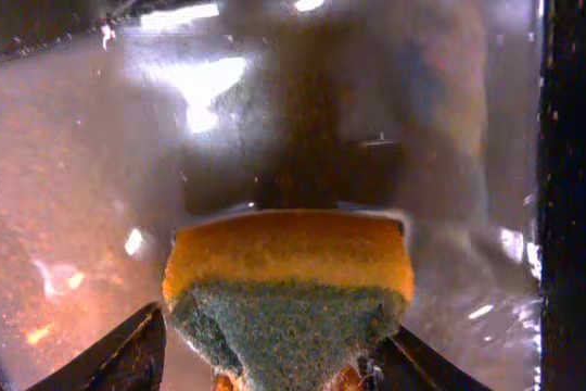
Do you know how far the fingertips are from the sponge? 3.2 centimetres
